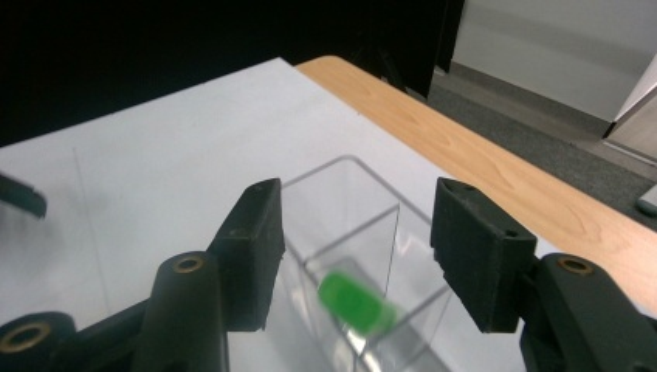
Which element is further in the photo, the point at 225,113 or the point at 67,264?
the point at 225,113

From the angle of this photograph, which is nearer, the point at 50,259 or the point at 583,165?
the point at 50,259

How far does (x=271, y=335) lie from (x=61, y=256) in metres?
0.195

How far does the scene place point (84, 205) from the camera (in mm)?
315

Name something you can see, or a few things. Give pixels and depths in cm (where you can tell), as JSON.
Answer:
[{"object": "clear divided box", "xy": [364, 233]}, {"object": "white table", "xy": [155, 155], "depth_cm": 36.3}]

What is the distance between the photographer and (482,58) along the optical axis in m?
1.741

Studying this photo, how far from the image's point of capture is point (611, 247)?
0.269 meters

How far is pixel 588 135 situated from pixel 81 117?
188.3 centimetres

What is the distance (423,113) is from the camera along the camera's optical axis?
0.429 m

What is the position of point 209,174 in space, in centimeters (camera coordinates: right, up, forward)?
(-11.9, 1.1, 33.9)

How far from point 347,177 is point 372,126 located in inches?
7.51

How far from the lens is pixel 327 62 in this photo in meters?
0.543

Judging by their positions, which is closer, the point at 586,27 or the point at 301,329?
the point at 301,329

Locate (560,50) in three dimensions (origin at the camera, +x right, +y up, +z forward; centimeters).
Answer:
(99.8, 58.1, 143.5)

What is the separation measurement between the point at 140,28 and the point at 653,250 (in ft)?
3.228

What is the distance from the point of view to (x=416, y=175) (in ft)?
1.074

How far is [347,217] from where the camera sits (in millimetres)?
228

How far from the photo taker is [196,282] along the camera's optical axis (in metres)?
0.061
